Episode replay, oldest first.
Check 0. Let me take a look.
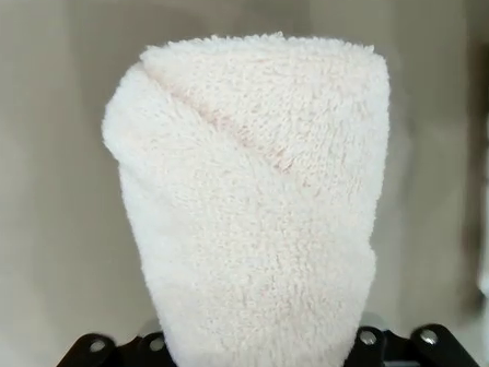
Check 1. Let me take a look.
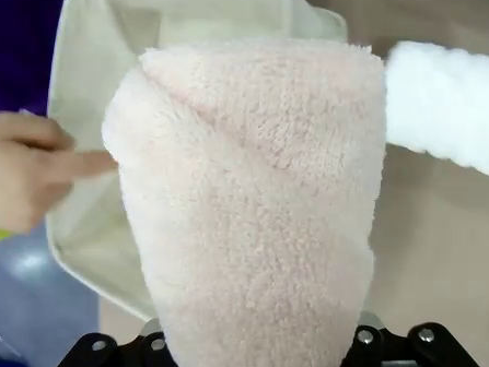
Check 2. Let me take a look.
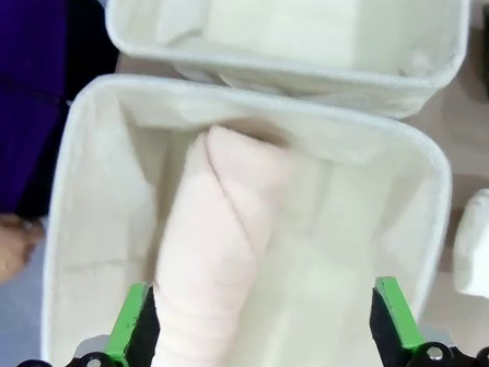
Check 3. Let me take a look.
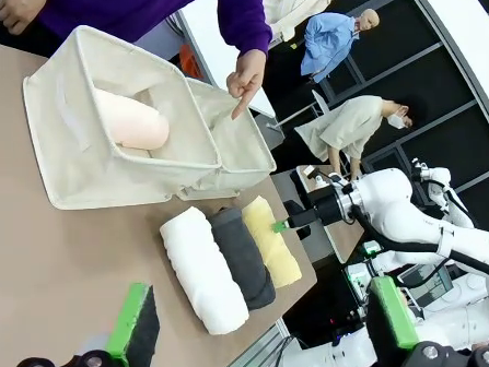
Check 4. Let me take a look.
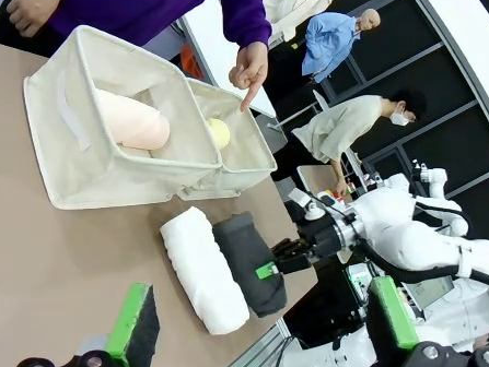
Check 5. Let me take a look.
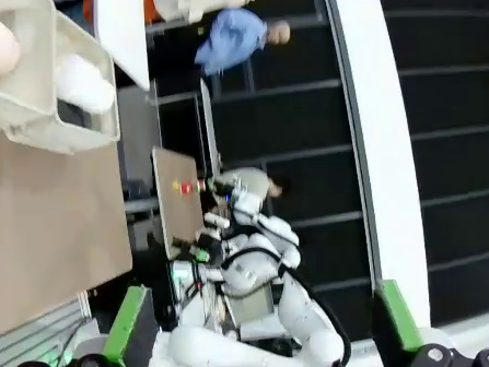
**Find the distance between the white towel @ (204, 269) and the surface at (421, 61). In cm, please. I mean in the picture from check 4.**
About 419.7 cm, straight-line.

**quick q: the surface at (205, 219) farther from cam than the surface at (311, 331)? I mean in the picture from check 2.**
no

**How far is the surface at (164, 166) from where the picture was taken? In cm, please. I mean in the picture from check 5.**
About 211.6 cm.

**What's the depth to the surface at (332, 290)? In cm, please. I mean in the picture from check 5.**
426.4 cm from the camera.

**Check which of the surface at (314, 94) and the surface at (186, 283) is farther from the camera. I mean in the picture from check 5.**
The surface at (314, 94), it's more distant.

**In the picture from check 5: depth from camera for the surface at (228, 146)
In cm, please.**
The camera is 443.9 cm from the surface at (228, 146).

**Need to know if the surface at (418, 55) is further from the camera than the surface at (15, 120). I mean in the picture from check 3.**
yes

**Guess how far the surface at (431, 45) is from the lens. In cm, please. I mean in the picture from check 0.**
Roughly 16.2 cm from the viewpoint.

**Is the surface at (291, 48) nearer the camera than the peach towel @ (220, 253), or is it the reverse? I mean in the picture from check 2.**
The closer one is the peach towel @ (220, 253).

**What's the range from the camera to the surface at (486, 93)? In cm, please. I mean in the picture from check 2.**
Looks like 28.9 cm.

